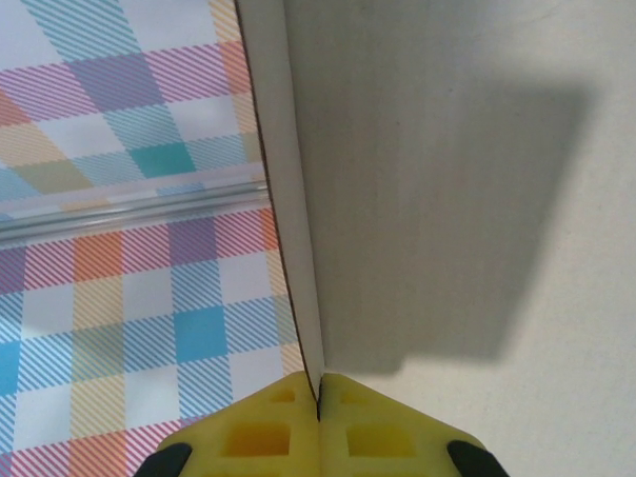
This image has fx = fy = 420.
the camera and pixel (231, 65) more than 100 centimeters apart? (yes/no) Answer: no
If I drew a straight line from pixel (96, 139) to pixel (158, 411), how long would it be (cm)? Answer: Straight line: 43.4 centimeters.
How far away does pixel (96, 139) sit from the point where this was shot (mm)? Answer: Its depth is about 594 millimeters.
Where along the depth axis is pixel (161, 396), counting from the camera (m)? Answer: About 0.669 meters.
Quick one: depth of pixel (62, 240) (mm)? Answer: About 763 millimeters.
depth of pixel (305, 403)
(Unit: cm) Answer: About 7.6 centimeters.
